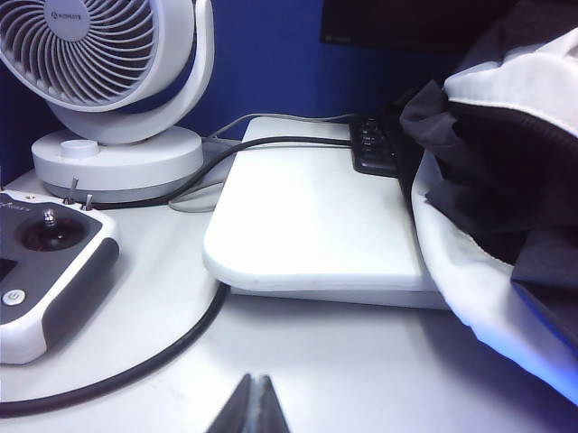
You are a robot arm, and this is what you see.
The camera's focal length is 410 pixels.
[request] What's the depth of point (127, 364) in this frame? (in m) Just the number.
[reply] 0.288
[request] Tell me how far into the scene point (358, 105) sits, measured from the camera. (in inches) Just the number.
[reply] 28.3
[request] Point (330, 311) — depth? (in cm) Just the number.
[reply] 35.3
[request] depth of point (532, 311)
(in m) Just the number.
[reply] 0.222
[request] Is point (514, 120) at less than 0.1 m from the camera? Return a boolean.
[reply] False
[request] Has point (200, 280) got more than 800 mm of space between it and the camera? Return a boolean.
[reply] False
